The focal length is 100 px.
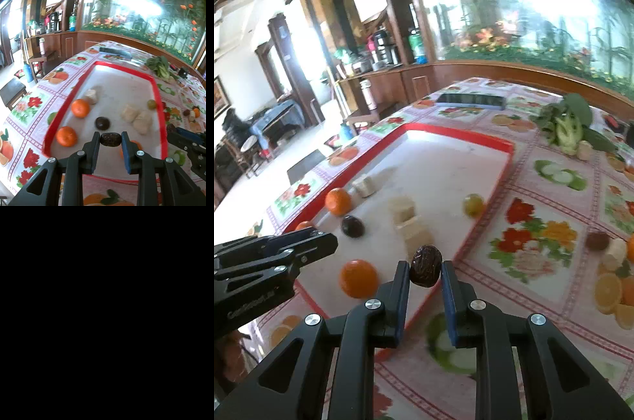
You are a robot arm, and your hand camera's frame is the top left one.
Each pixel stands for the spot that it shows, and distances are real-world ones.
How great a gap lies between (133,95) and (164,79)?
0.680ft

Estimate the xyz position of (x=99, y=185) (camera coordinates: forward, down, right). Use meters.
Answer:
(0.110, 0.126, -0.008)

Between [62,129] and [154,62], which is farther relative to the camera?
[154,62]

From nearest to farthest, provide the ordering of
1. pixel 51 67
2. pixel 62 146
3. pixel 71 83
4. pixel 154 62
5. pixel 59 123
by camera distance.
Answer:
pixel 62 146, pixel 59 123, pixel 71 83, pixel 154 62, pixel 51 67

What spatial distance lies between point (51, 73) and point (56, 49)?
1271mm

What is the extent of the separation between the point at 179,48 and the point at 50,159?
1.63 metres

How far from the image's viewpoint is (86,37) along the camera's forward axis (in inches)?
44.33

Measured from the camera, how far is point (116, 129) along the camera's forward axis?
17.9 centimetres

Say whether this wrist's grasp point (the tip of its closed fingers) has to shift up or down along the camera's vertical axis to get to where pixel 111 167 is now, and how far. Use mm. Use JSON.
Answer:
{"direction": "down", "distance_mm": 61}

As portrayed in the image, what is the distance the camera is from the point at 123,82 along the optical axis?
11.00 inches

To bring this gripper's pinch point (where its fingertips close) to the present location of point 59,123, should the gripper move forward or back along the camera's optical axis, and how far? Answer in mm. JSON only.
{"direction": "forward", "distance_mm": 35}

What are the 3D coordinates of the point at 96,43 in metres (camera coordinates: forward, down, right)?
(1.161, -0.825, -0.100)

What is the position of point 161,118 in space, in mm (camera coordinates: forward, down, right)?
(186, 33, 128)

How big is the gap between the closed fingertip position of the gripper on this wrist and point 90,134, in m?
0.05

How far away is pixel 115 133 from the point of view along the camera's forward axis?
116 mm

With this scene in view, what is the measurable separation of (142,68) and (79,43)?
1.22 m

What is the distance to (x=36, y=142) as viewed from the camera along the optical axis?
13.7cm

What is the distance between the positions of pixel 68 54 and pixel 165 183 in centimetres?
160.4

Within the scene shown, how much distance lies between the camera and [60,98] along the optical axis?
0.21 meters

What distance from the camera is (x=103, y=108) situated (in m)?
0.21

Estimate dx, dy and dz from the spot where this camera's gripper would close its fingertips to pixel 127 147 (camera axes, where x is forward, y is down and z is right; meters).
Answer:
(-0.044, -0.001, 0.014)

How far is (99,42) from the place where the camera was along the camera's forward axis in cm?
113.6

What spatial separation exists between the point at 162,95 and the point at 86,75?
0.24 metres

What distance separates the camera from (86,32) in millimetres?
1062

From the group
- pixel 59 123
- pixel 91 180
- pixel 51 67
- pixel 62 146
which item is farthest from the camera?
pixel 51 67

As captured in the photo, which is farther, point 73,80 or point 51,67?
point 51,67
